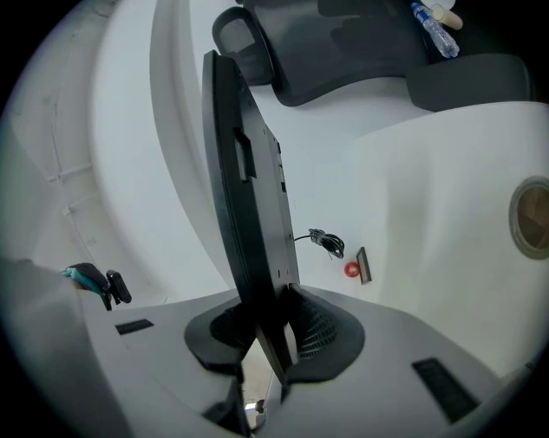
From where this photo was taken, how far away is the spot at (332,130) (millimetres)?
384 mm
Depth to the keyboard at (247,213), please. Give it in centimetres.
6.4 cm
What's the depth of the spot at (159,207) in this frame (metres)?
0.520 m
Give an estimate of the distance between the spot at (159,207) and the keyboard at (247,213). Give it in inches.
28.2 in
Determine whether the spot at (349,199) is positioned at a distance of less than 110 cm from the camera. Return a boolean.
true
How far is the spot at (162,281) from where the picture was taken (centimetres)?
76.9 cm
